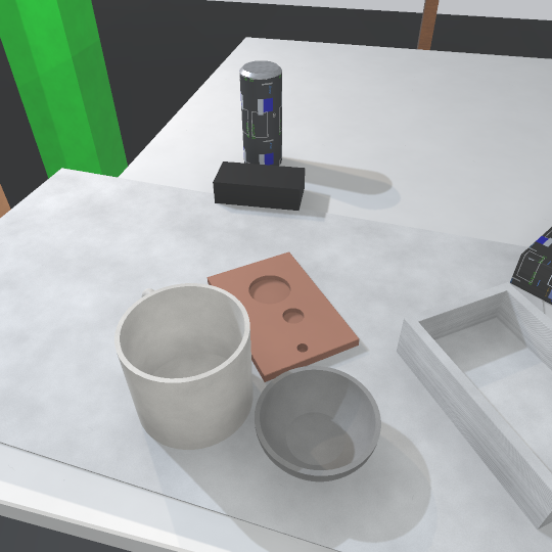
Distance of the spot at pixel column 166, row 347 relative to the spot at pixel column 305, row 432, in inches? 5.4 inches
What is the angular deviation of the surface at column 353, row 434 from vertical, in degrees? 53°
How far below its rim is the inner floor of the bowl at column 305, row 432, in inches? 1.2 inches
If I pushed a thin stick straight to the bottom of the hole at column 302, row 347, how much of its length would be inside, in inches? 0.3 inches
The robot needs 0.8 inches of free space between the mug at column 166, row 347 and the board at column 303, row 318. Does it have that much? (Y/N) N
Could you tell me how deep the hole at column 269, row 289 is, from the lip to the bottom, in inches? 0.2 inches
